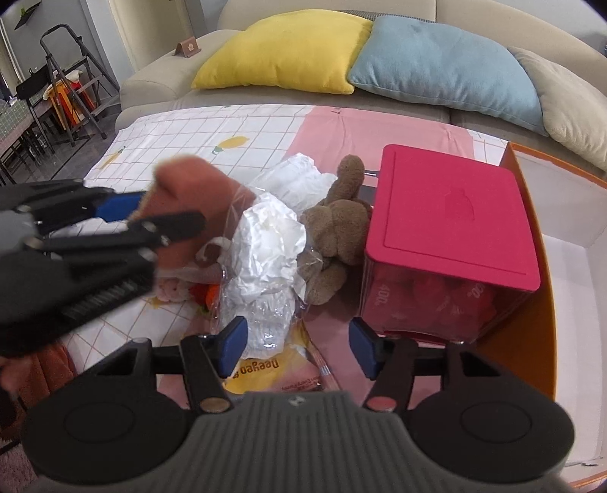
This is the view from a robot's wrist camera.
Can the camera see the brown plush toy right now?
Yes

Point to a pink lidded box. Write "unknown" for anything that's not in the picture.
column 452, row 231

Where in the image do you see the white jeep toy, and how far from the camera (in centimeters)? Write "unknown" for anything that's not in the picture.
unknown

